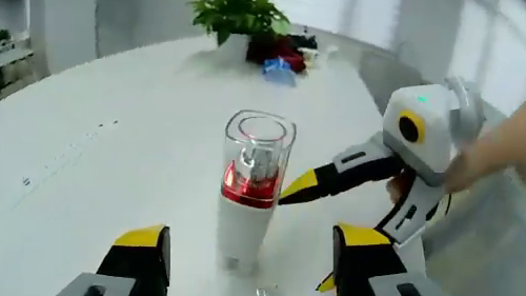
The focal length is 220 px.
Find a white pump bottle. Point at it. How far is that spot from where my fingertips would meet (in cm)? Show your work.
Where the fingertips would meet: at (240, 219), depth ≈ 12.4 cm
White pump bottle: at (249, 195), depth ≈ 13.1 cm
Ahead = object depth - fingertip depth = 13.1 - 12.4 = 0.7 cm
Right of the fingertips ≈ 0.5 cm
Down from the fingertips ≈ -1.3 cm
Total distance = √(ahead² + right² + down²) = √(0.7² + 0.5² + (-1.3)²) = 1.6 cm
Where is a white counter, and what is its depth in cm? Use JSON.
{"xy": [76, 169], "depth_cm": 27.3}
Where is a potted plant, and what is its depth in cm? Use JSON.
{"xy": [242, 16], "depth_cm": 70.3}
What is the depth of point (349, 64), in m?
1.349
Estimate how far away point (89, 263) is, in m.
0.164
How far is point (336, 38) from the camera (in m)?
1.868
